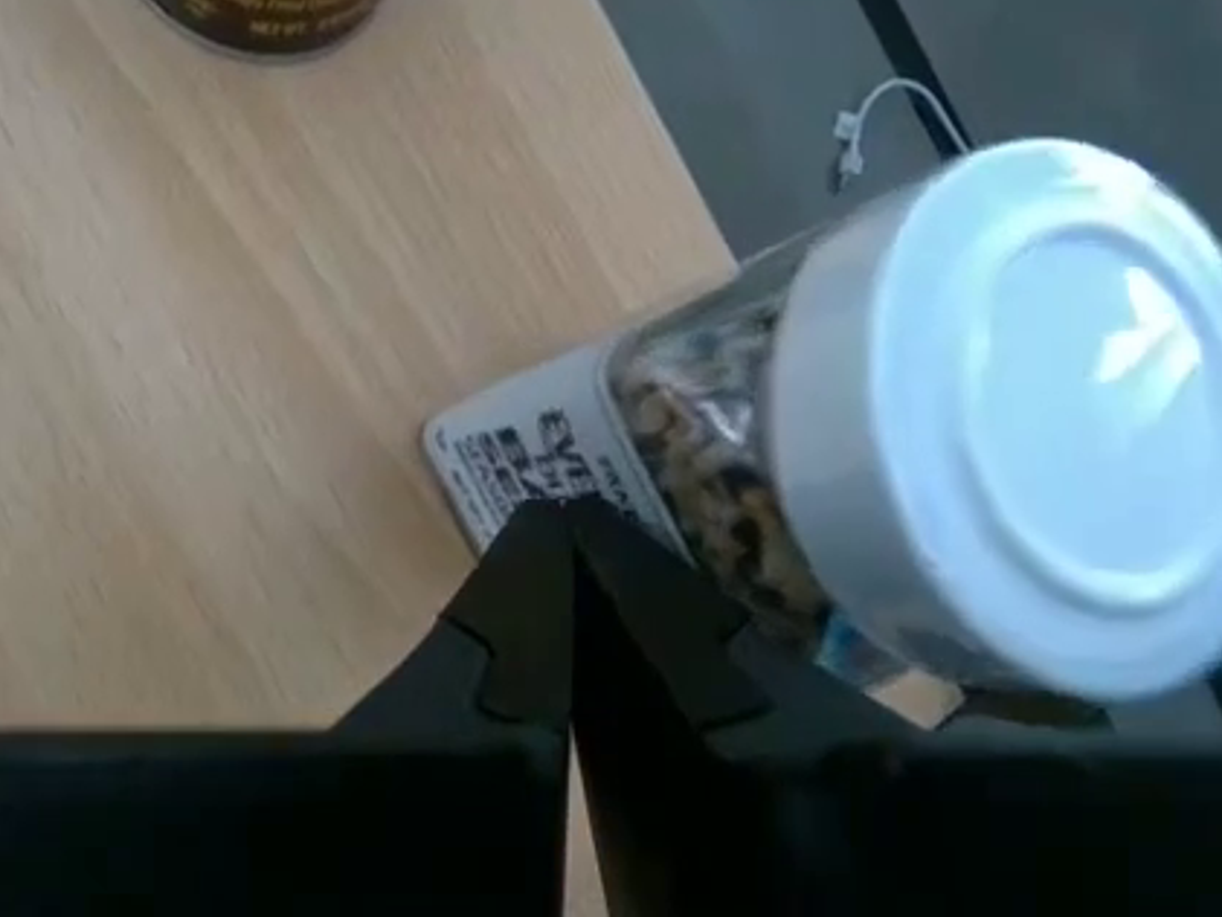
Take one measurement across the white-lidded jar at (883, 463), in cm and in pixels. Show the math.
Actual size ≈ 4.0 cm
Edge pixels: (779, 251), (991, 683)
Size in pixels = √((991 - 779)² + (683 - 251)²) = 481 px
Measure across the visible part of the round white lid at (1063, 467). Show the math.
Actual size ≈ 4.2 cm
Edge pixels: (1063, 143), (1063, 689)
Size in pixels = 689 - 143 = 546 px
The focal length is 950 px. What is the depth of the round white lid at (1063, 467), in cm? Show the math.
Depth = focal length · actual size / size in pixels = 950 · 4.2 / 546 = 7.3 cm
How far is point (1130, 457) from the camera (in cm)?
7.1
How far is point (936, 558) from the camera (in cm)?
6.6
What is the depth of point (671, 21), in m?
1.244
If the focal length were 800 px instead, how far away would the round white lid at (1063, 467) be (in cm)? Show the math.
Depth = focal length · actual size / size in pixels = 800 · 4.2 / 546 = 6.2 cm
